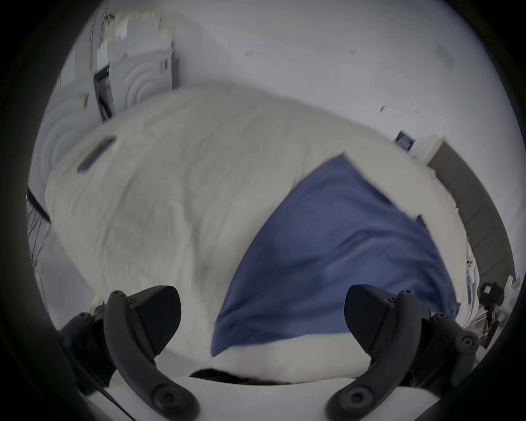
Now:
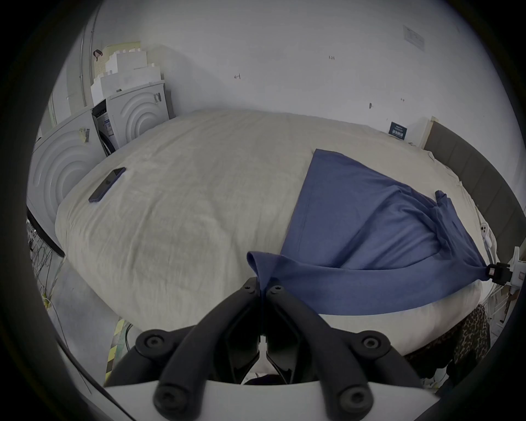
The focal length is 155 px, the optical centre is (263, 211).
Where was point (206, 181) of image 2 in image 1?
[185, 163]
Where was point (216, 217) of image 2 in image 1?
[185, 204]
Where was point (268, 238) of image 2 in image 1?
[230, 236]
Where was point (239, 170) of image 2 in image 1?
[221, 156]
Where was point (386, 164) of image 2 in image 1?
[383, 174]
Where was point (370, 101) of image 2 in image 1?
[383, 105]
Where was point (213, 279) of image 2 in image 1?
[170, 268]
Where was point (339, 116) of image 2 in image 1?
[348, 113]
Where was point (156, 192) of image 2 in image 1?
[136, 169]
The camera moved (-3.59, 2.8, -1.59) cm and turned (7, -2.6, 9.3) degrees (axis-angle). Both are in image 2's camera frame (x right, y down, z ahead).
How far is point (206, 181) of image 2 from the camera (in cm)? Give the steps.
Match in image 1: (185, 163)
Lens distortion: too large to triangulate
Estimated depth ≈ 32.1 cm
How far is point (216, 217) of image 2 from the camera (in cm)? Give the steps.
Match in image 1: (185, 204)
Lens distortion: too large to triangulate
Estimated depth ≈ 25.5 cm
